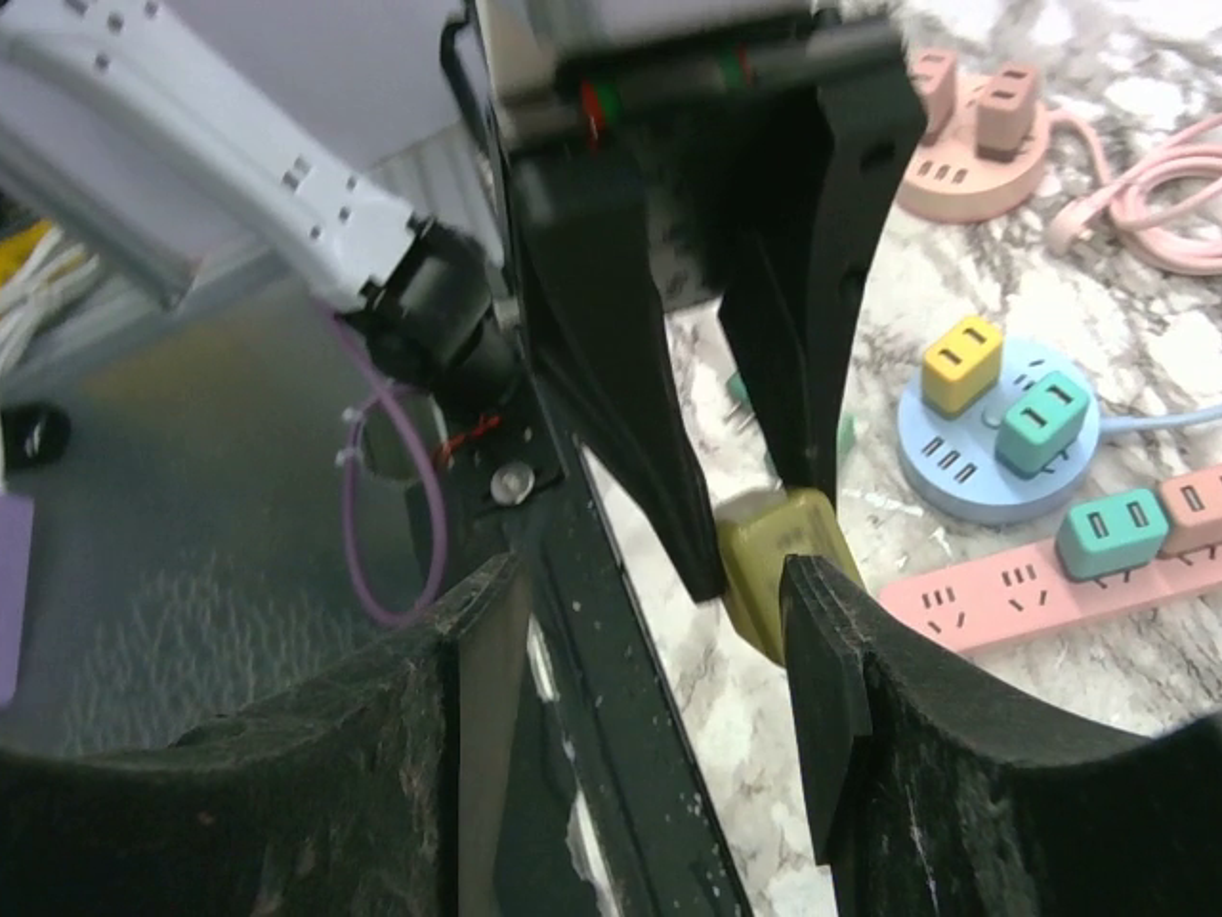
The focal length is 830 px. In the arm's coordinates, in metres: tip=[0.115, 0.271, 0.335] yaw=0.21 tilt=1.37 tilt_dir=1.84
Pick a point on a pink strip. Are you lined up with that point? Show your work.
Pink strip: pixel (1121, 598)
Spot straight below the gripper: (832, 785)
Error right in the image ≈ 0.152 m
Error up in the image ≈ 0.078 m
Image right, in the arm's axes = (cos(yaw), sin(yaw)) = (cos(0.21), sin(0.21)) = (0.978, 0.208)
Image up, in the arm's axes = (-sin(yaw), cos(yaw)) = (-0.208, 0.978)
Move = error right * image right + error up * image up = 0.152 * (0.978, 0.208) + 0.078 * (-0.208, 0.978) = (0.132, 0.108) m
Goal = tip + move = (0.115, 0.271) + (0.132, 0.108) = (0.247, 0.379) m
Distance to move = sqrt(0.132^2 + 0.108^2) = 0.171 m
Lined up (within 0.02 m)? 0.171 >= 0.02, so no
